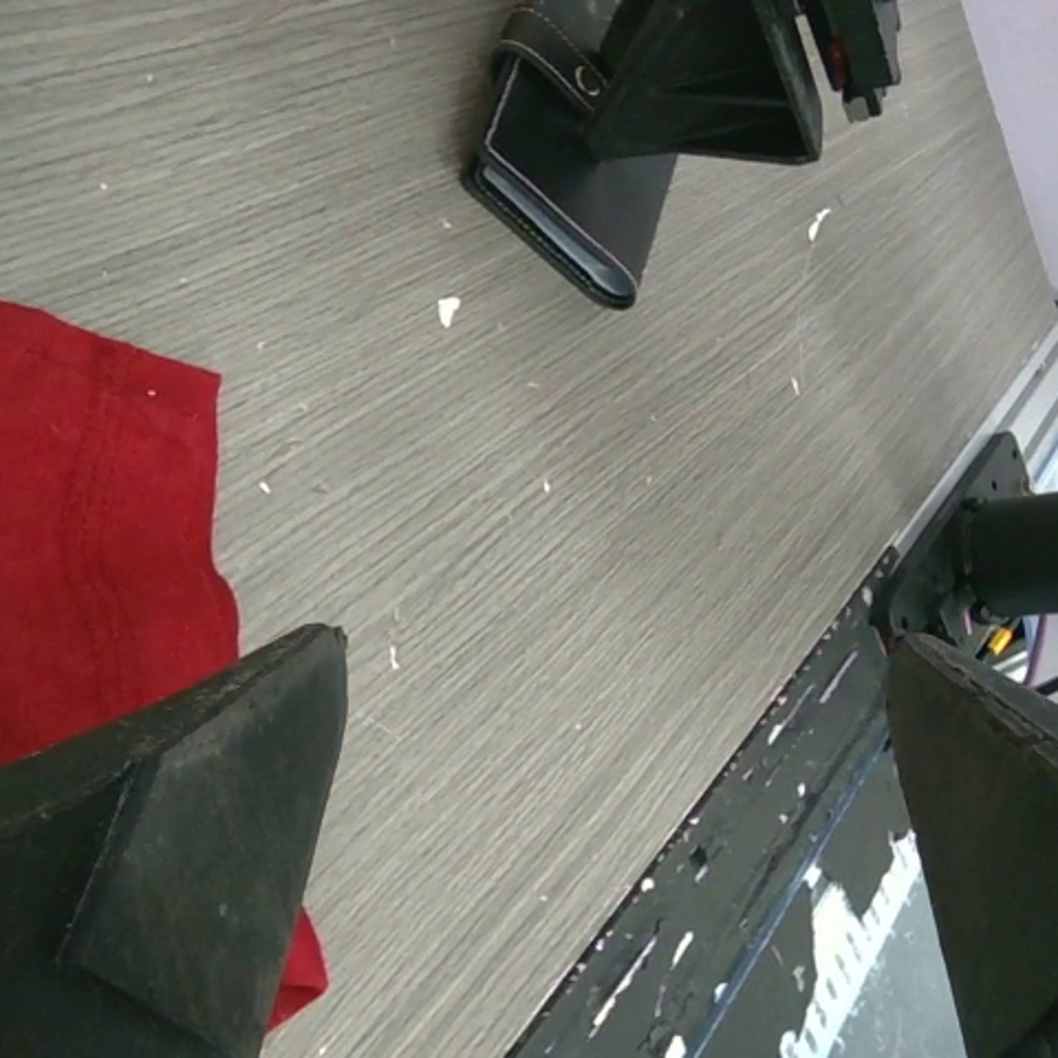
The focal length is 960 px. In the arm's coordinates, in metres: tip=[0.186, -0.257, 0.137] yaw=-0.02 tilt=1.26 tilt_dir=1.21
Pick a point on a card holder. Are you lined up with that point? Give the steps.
Card holder: pixel (580, 203)
Going straight down, the gripper lands at: (259, 692)
Gap right in the image ≈ 0.083 m
Gap up in the image ≈ 0.162 m
Image right, in the arm's axes = (cos(yaw), sin(yaw)) = (cos(-0.02), sin(-0.02)) = (1.000, -0.020)
Image up, in the arm's axes = (-sin(yaw), cos(yaw)) = (0.020, 1.000)
Move = gap right × image right + gap up × image up = 0.083 × (1.000, -0.020) + 0.162 × (0.020, 1.000) = (0.086, 0.160) m
Target = tip + move = (0.186, -0.257) + (0.086, 0.160) = (0.272, -0.097) m
Distance to move = √(0.086² + 0.160²) = 0.182 m
Lined up (within 0.02 m)? 0.182 ≥ 0.02, so no
